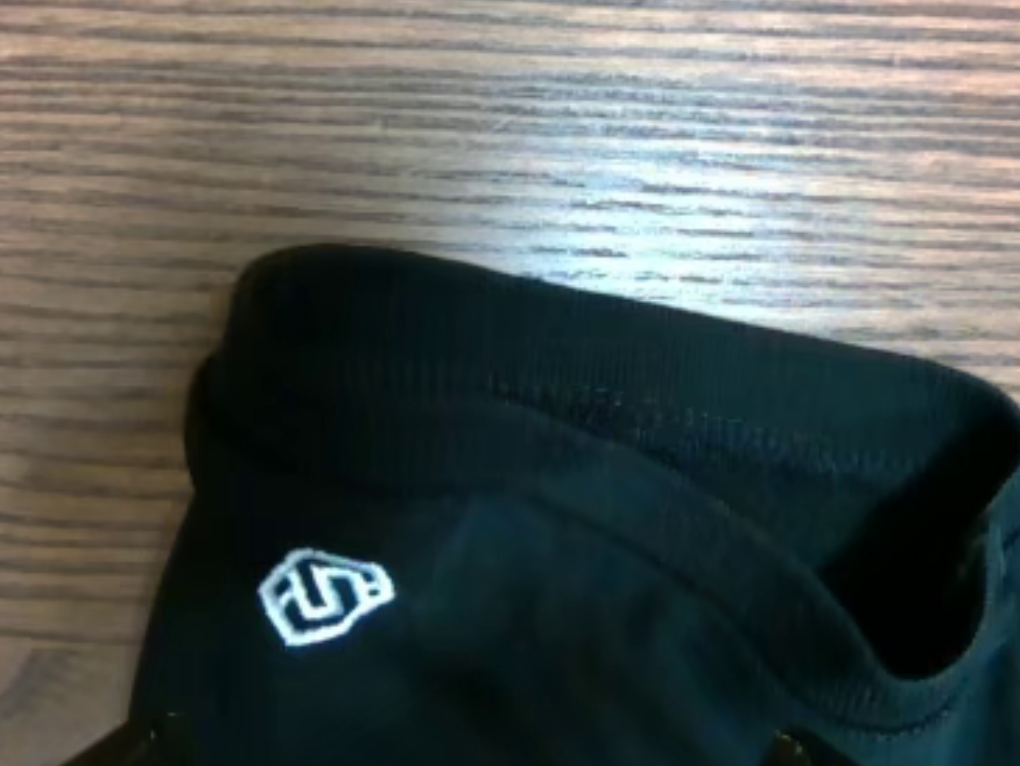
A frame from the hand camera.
* **required jaw opening for the white logo at (x=325, y=591) (inches):** 0.7
* **depth to the dark cloth at (x=697, y=518) (inches):** 5.6
* **the white logo at (x=325, y=591) depth estimate (inches):** 5.5
